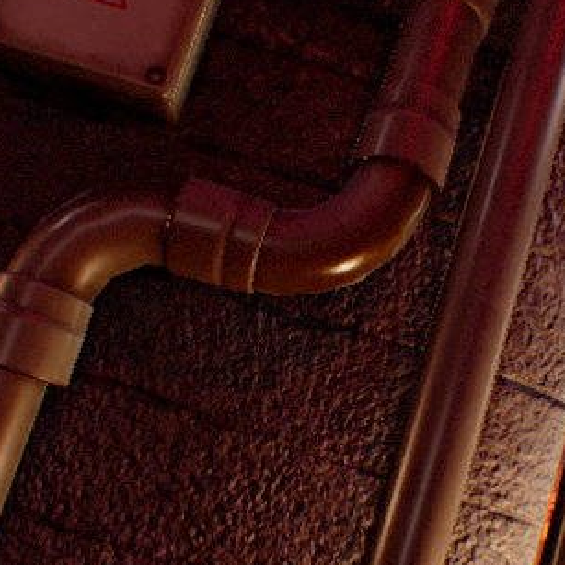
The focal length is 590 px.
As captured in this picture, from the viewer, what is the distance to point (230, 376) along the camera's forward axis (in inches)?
68.3

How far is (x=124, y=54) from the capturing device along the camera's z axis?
6.05 ft

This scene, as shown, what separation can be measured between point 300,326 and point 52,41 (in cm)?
109

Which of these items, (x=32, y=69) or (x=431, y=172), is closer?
(x=431, y=172)

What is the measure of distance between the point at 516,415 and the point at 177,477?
3.38 ft

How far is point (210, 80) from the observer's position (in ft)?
6.65

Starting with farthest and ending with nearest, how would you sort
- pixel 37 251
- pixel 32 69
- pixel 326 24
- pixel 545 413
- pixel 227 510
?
pixel 326 24, pixel 32 69, pixel 545 413, pixel 227 510, pixel 37 251

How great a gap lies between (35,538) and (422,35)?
5.74 ft

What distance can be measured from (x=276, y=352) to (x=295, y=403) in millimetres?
165

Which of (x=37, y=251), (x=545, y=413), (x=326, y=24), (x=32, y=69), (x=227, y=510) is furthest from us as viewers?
(x=326, y=24)

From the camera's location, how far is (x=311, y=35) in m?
2.08

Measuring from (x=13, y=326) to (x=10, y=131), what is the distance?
0.81 meters

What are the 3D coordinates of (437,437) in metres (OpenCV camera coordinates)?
(0.37, 0.37, 1.36)

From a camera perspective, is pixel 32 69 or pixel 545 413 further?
pixel 32 69

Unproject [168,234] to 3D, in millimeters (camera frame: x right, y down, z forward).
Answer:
(-286, -106, 1523)

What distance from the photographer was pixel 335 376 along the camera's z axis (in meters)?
1.74

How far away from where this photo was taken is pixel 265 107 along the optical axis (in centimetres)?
200

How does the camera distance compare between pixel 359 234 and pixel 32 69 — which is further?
pixel 32 69

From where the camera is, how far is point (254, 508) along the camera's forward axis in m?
1.62

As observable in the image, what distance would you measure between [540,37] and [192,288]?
116cm

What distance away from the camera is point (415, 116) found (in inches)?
63.1

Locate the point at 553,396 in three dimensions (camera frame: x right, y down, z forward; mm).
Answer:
(840, 363, 1789)

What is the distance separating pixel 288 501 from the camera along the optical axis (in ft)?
5.33
